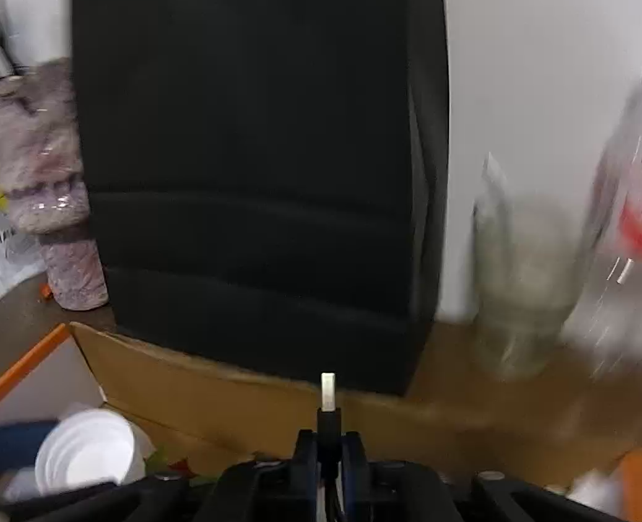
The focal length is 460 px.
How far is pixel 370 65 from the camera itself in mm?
196

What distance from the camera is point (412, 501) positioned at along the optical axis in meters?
0.075

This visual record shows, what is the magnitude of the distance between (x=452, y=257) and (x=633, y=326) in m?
0.150

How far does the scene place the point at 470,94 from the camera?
11.41 inches

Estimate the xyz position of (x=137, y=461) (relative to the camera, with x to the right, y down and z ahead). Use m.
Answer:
(-0.095, 0.099, 0.206)

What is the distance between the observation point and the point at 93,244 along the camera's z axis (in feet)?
1.279

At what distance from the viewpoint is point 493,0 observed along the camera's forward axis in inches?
9.92

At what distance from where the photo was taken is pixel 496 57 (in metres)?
0.270

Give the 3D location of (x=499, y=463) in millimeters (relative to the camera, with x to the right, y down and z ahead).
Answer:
(77, 84, 173)

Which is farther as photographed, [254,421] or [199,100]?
[199,100]

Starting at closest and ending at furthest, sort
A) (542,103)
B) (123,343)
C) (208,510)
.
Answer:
(208,510) < (123,343) < (542,103)

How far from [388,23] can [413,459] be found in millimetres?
193

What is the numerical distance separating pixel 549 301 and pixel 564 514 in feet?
0.761

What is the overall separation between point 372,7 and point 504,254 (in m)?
0.190

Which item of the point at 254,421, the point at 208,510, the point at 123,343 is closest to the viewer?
the point at 208,510

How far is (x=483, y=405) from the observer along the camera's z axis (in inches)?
10.99

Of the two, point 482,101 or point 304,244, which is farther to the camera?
point 482,101

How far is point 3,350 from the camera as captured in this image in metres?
0.372

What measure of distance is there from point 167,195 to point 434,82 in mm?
177

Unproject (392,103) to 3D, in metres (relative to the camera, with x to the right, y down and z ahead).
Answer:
(0.032, -0.072, 0.199)

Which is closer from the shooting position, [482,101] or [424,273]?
[424,273]

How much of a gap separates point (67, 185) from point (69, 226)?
0.131ft

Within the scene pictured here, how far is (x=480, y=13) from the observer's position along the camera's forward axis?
0.851 feet
